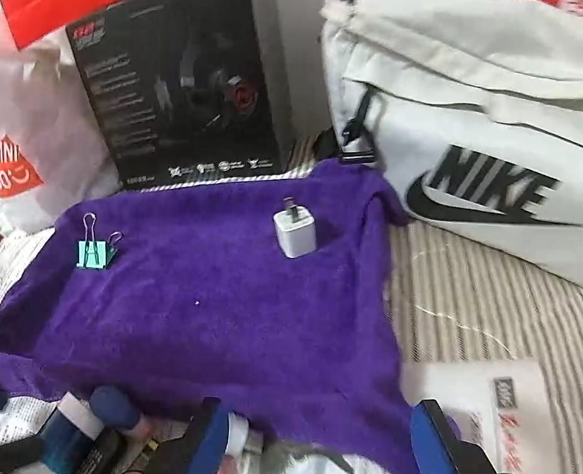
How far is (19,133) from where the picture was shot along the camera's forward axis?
1.084 ft

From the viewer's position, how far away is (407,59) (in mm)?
265

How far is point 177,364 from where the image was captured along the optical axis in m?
0.246

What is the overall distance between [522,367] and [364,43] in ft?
0.837

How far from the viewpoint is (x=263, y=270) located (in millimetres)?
304

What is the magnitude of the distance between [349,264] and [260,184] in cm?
11.2

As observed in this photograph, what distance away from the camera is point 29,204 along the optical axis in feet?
1.324

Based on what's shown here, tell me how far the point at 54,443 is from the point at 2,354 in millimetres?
110

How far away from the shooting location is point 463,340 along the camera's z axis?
0.752 feet

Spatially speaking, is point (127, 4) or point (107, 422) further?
point (127, 4)

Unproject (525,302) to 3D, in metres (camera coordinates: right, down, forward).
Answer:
(0.171, 0.042, 0.243)

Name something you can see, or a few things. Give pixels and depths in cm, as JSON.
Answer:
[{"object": "white Nike bag", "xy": [533, 150], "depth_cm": 21.7}, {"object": "purple towel", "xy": [218, 320], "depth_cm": 27.0}, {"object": "blue label", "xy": [70, 437], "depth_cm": 18.8}, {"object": "teal binder clip", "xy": [95, 254], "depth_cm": 34.4}, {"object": "black headset box", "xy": [187, 81], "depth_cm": 36.7}, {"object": "white charger plug", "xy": [295, 235], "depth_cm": 29.8}]

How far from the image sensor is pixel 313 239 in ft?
1.005

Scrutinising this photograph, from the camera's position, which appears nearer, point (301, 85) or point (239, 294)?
point (239, 294)

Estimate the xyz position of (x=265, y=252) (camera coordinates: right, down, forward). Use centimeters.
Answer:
(-2.1, 1.3, 32.0)

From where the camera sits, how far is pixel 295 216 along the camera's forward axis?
0.980ft

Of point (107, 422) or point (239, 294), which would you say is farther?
point (239, 294)

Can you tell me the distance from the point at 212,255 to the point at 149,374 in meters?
0.120
